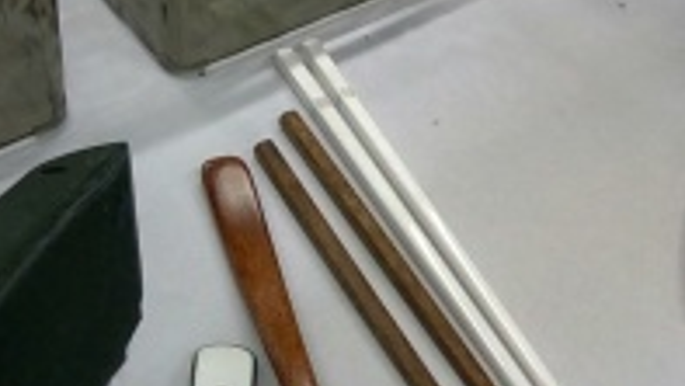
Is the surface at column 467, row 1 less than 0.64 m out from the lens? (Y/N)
Y

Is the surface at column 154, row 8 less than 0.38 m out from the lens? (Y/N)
Y

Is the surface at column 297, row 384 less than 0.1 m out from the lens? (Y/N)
N

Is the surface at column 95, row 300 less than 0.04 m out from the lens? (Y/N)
N

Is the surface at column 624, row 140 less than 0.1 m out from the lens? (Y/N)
N

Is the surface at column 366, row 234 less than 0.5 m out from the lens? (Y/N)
Y

